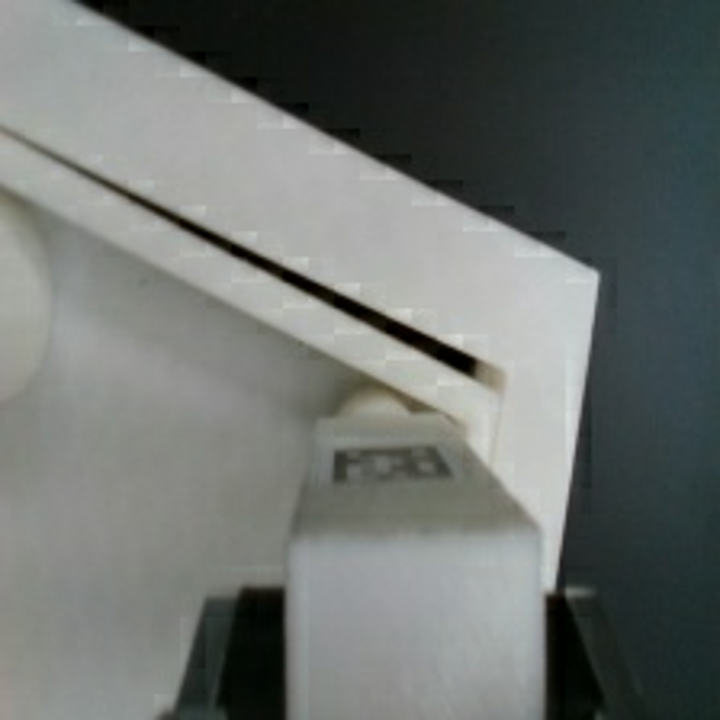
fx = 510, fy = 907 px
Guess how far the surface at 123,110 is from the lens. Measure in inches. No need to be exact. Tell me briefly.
5 inches, roughly.
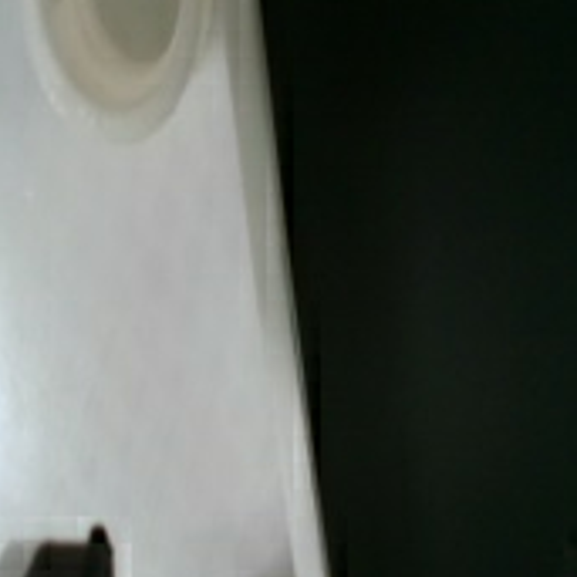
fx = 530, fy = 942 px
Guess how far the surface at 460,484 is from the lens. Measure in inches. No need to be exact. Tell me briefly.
6 inches, roughly.
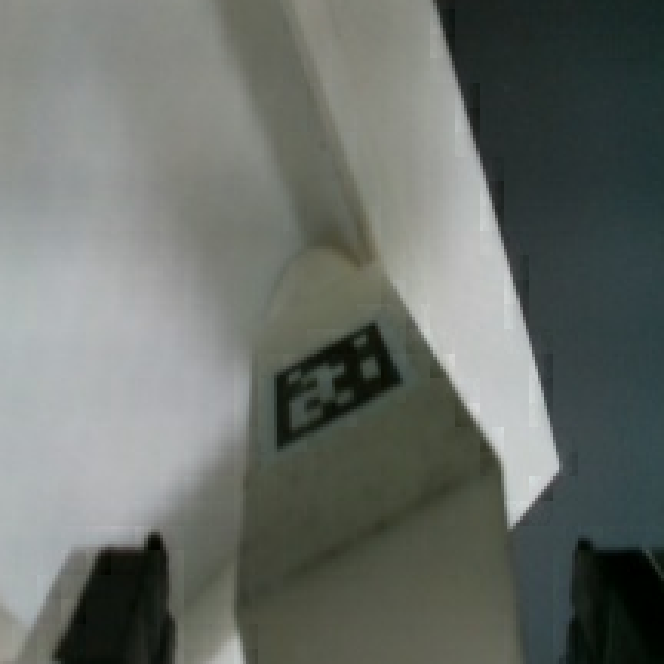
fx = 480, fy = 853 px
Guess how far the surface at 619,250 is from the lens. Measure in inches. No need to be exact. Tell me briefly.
6 inches, roughly.
